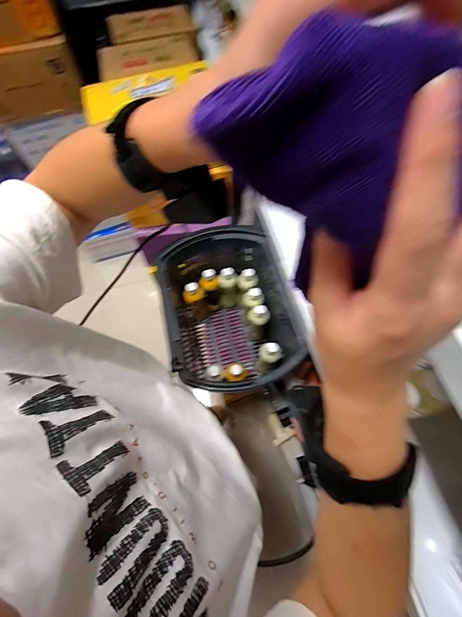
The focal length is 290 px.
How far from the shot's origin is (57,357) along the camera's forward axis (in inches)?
10.95

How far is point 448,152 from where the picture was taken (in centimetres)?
9.0

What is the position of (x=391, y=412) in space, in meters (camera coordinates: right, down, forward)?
(0.101, 0.065, 0.185)

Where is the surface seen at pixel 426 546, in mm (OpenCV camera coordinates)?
(327, 398, 491)

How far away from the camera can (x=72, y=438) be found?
22.0 cm

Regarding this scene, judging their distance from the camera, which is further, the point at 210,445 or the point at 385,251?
the point at 210,445

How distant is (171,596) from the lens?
0.206 metres

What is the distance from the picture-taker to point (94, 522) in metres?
0.201

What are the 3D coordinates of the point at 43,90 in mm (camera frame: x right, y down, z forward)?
(-690, -802, 1085)

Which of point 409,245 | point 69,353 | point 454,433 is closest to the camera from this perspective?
point 409,245

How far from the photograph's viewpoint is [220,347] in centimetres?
114.3

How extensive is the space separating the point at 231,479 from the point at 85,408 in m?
0.224

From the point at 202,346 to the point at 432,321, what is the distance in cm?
104.1

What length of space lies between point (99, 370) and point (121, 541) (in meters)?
0.164

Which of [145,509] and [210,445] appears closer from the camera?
[145,509]

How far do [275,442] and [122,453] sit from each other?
3.123 ft

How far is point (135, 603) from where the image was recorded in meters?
0.190

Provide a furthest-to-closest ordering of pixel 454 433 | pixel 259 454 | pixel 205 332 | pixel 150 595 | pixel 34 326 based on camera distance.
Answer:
1. pixel 259 454
2. pixel 205 332
3. pixel 454 433
4. pixel 34 326
5. pixel 150 595

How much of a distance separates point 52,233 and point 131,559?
26.5 centimetres

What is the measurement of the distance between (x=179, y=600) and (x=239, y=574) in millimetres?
106

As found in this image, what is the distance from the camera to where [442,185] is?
93 millimetres

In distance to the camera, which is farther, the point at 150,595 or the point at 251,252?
the point at 251,252

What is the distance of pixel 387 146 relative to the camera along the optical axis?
9.0 cm
